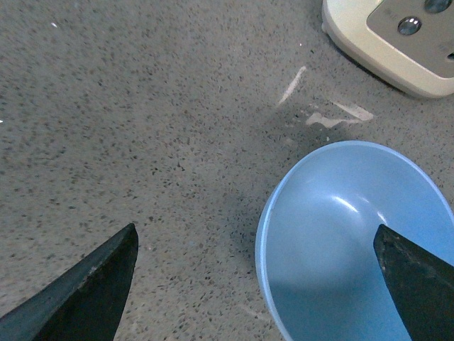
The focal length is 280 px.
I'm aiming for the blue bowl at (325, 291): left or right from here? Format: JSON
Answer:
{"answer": "right"}
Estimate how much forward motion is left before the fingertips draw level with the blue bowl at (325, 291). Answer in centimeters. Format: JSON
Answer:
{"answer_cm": 5.2}
